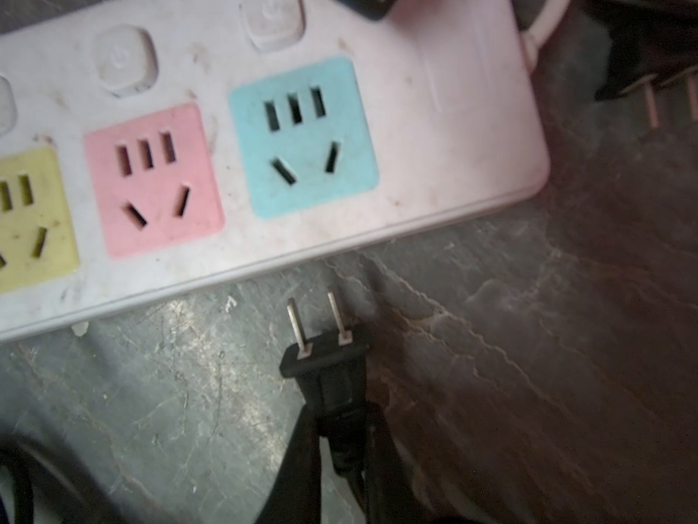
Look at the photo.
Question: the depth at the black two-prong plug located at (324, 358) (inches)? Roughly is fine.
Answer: Depth: 3 in.

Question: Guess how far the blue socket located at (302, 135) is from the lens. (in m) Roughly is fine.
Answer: I'd say 0.08 m.

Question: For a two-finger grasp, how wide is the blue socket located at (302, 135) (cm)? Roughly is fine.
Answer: Best guess: 3 cm.

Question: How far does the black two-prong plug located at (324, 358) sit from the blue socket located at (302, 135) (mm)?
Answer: ~57 mm

